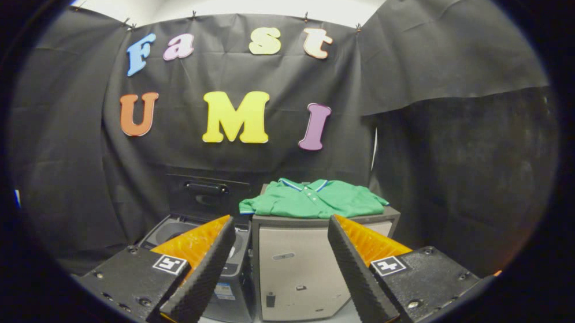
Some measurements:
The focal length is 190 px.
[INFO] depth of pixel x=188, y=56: 81.9cm
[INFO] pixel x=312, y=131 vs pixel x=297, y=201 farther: pixel x=312, y=131
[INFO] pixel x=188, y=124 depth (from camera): 90.8cm
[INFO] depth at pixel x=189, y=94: 87.3cm
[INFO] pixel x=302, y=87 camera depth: 94.7cm
